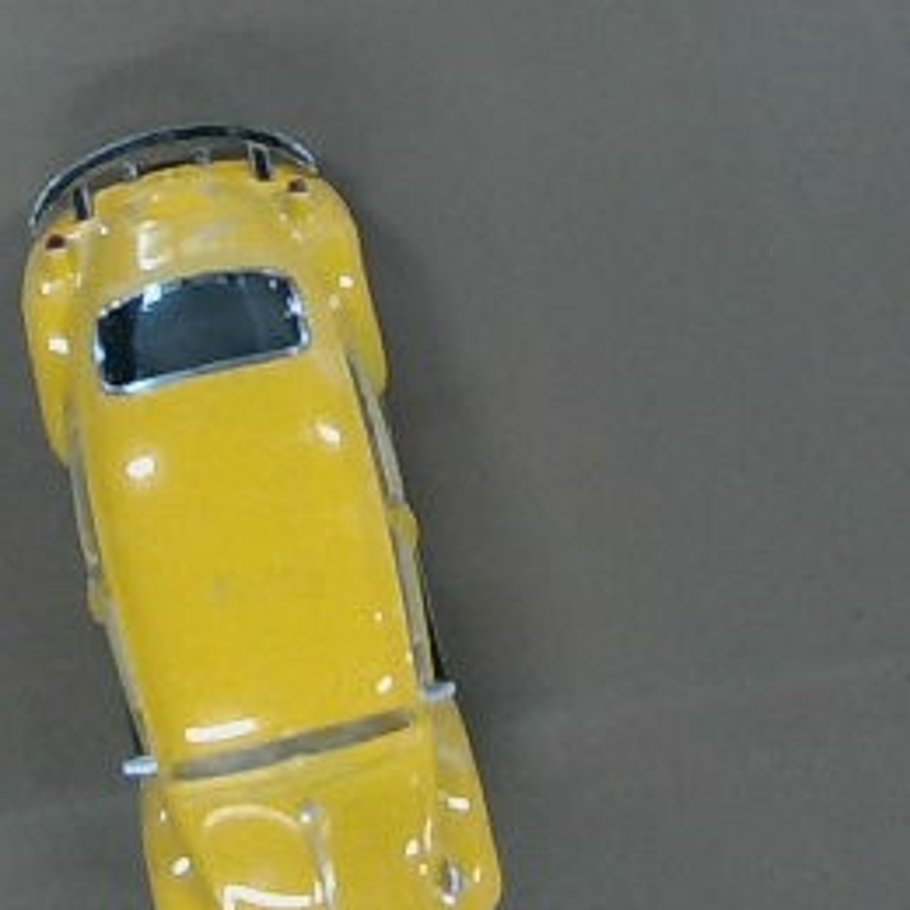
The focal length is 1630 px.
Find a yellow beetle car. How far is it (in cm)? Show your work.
Position in the image: (197, 302)
Opposite edges: (93, 608), (414, 535)
Size in pixels = sqrt((414 - 93)**2 + (608 - 535)**2) = 329 px
Physical size ~ 4.3 cm
Depth = focal length * physical size / size in pixels = 1630 * 4.3 / 329 = 21.3 cm
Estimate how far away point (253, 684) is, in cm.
20.7
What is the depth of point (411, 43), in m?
0.245
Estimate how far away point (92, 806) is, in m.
0.242
